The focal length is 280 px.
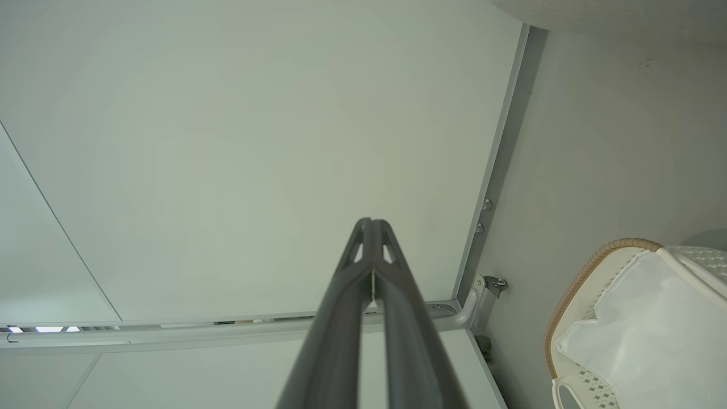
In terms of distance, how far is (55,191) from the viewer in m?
0.663

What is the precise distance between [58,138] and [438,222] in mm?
975

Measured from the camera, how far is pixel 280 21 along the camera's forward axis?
553 millimetres

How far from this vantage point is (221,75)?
590 millimetres

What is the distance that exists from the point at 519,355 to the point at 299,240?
69.2 centimetres

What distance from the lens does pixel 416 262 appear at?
0.910 metres

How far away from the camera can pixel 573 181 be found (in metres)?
0.568

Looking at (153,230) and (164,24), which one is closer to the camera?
(164,24)

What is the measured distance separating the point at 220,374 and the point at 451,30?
1021 mm

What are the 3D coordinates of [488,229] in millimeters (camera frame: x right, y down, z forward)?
(406, 85, 897)

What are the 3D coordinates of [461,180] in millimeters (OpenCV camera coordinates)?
(272, -62, 769)

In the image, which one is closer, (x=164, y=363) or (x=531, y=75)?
(x=531, y=75)

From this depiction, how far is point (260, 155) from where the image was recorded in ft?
2.244

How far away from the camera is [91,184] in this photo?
0.666 m

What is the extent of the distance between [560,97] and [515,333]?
24.40 inches

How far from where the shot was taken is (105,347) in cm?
77.5

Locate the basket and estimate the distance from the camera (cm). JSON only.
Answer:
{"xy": [573, 289], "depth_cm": 40.4}

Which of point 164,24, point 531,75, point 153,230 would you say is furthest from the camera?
point 153,230
